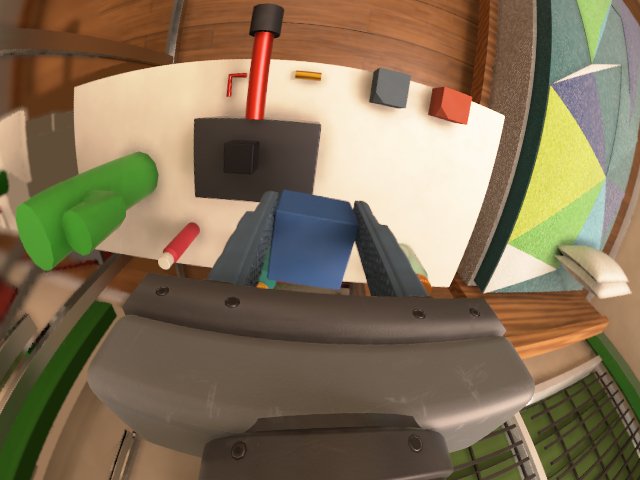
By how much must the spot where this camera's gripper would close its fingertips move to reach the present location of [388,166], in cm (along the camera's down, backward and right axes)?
(-11.6, -25.5, 13.5)

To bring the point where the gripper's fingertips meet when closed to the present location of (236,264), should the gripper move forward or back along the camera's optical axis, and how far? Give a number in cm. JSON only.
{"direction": "back", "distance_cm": 10.2}

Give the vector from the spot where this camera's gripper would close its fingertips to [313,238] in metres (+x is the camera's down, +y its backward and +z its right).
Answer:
(0.024, 0.026, -0.001)

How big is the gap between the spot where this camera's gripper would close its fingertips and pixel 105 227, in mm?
281

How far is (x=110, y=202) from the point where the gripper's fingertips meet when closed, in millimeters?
289

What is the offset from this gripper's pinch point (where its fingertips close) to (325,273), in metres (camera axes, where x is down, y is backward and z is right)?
(0.051, 0.011, 0.008)

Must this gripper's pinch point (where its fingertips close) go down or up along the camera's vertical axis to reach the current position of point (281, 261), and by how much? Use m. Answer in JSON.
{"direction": "down", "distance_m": 0.041}

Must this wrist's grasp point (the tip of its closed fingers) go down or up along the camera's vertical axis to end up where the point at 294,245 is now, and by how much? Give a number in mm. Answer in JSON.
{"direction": "down", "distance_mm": 29}

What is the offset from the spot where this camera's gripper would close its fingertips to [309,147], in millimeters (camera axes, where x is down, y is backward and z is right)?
(-99, -119, -10)

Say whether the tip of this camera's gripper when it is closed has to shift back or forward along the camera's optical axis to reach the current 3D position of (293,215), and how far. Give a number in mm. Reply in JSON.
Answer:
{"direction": "back", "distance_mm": 35}

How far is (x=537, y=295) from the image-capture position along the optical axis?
1.017m

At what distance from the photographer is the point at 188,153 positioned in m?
0.436

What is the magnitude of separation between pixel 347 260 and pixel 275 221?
0.061m

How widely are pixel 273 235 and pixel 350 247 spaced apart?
56 mm

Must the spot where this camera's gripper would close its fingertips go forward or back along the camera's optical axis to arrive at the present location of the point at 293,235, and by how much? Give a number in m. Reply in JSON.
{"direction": "back", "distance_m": 0.028}

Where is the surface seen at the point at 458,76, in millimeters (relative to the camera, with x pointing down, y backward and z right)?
(-860, -1006, 728)

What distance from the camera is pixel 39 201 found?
0.179 m

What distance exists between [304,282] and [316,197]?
71mm

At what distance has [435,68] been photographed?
0.996 metres

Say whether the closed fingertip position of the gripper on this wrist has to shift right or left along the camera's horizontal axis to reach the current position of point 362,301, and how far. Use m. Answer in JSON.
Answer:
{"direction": "right", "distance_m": 0.018}
